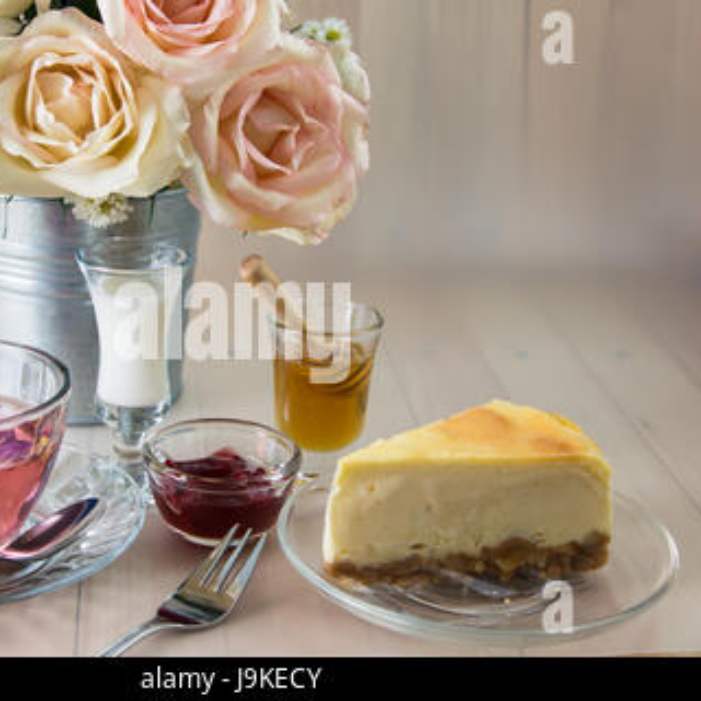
Question: How long is the glass saucer at 491,599?
Answer: 0.131 m

Question: If I'm looking through this camera, how far away is the slice of cheesecake at 472,500?
Answer: 0.826 m

Question: How wide do my fingers need to spread to hold the slice of cheesecake at 472,500?
Answer: 0.059 m

Question: Measure the width of the metal fork at 202,592 from the image.
Answer: 0.020 m

Question: what depth is the metal fork at 202,592 at
Answer: 0.815 m

